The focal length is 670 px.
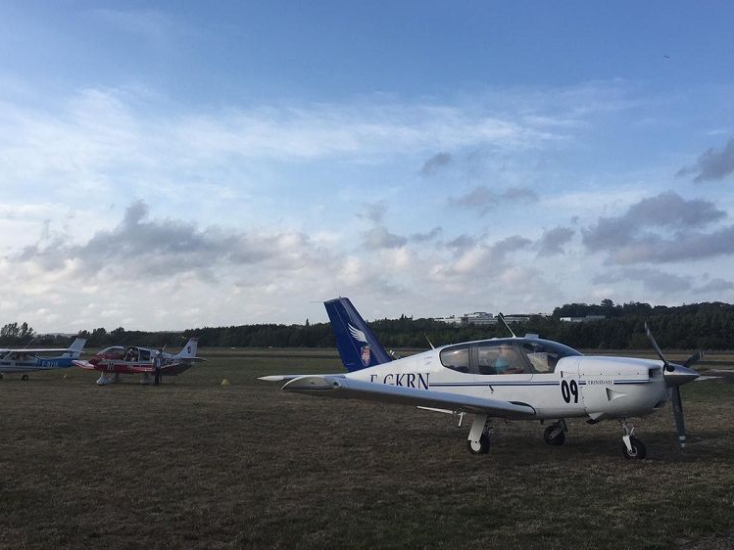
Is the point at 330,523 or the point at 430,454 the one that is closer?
the point at 330,523

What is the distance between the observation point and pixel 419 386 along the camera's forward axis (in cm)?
1236

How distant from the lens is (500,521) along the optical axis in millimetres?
6686

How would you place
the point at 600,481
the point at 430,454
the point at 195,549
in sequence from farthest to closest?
1. the point at 430,454
2. the point at 600,481
3. the point at 195,549

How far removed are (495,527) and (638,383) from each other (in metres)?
4.62

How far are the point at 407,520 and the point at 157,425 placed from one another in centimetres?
878

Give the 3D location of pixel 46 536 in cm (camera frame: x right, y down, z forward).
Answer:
(-289, 237, 589)

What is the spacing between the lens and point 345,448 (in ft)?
37.2

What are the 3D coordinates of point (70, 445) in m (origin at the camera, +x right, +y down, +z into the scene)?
(-5.05, 2.91, 11.11)

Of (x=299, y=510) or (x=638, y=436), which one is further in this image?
(x=638, y=436)

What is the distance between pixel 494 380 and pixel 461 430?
8.95ft

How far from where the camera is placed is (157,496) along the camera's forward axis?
756cm

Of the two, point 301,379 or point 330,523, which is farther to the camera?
point 301,379

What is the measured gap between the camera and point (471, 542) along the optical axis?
19.4ft

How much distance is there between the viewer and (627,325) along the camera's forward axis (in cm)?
7742

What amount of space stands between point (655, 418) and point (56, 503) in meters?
13.4

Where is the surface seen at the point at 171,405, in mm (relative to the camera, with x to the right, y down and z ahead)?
(-5413, 3637, 18328)

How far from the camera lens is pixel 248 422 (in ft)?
48.4

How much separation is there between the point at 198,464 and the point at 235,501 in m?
2.50

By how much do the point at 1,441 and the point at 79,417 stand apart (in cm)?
383

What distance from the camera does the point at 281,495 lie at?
7727mm

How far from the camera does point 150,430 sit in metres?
13.2

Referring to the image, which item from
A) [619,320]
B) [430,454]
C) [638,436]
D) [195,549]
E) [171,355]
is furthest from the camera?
[619,320]
